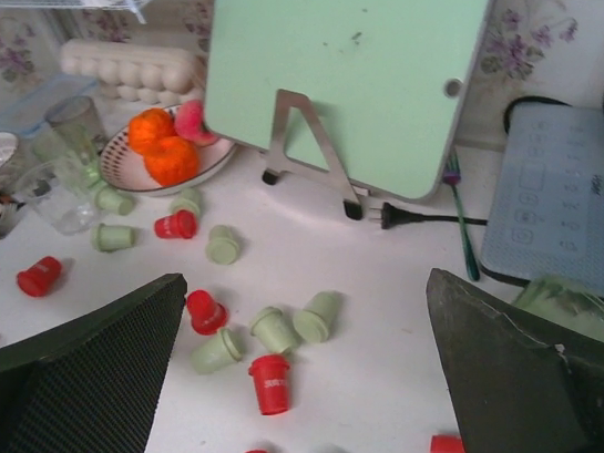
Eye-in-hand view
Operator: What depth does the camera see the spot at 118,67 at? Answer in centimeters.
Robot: 73.0 centimeters.
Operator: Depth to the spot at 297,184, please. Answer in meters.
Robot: 0.572 meters.
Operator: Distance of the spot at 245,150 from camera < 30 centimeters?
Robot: Nope.
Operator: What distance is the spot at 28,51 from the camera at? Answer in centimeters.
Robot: 78.0 centimeters.
